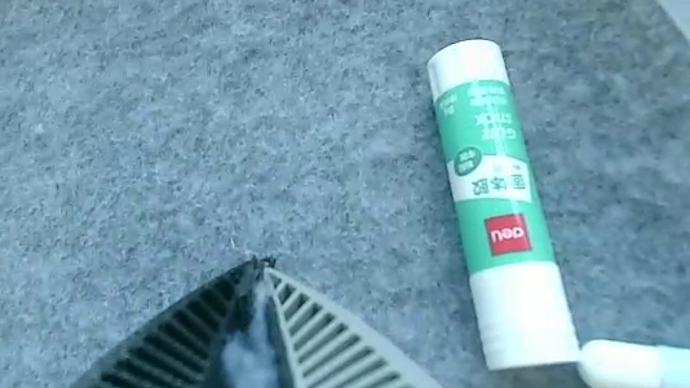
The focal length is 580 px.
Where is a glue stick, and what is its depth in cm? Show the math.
Pixel: (525, 320)
Edges: (455, 45), (534, 363)
Apparent span = sqrt((534 - 455)^2 + (363 - 45)^2) = 328 px
Physical span ≈ 7.9 cm
Distance = focal length * physical span / apparent span = 580 * 7.9 / 328 = 14.0 cm
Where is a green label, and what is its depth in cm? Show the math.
Pixel: (504, 230)
Edges: (472, 83), (511, 263)
Apparent span = sqrt((511 - 472)^2 + (263 - 83)^2) = 184 px
Physical span ≈ 4.5 cm
Distance = focal length * physical span / apparent span = 580 * 4.5 / 184 = 14.2 cm
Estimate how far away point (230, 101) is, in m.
0.20
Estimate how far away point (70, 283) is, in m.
0.20
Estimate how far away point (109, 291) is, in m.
0.19
